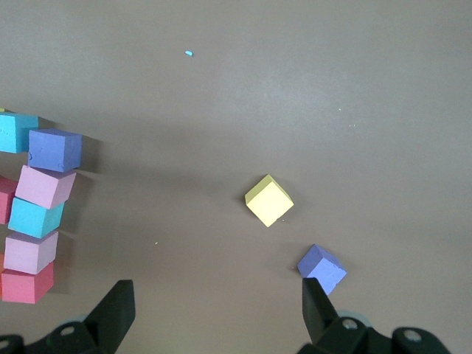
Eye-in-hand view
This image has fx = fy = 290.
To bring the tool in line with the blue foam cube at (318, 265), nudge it right.
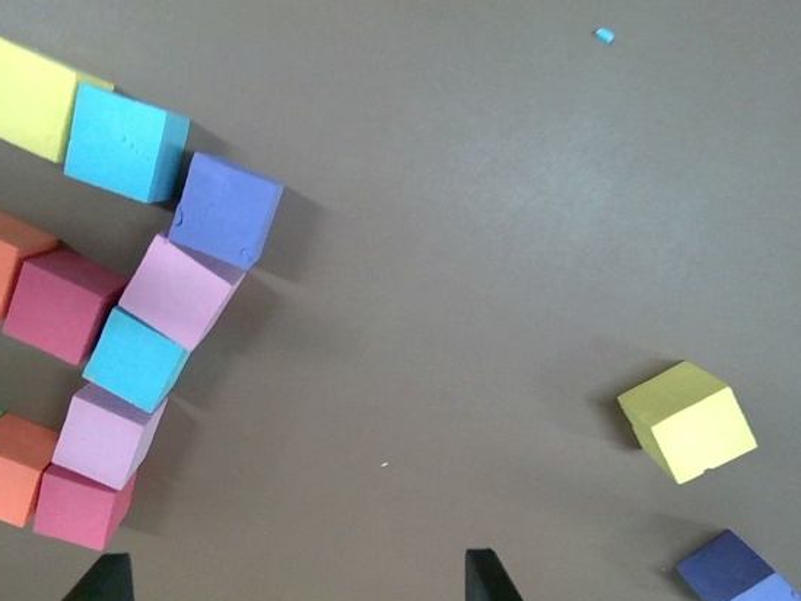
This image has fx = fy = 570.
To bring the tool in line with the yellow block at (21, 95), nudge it left.
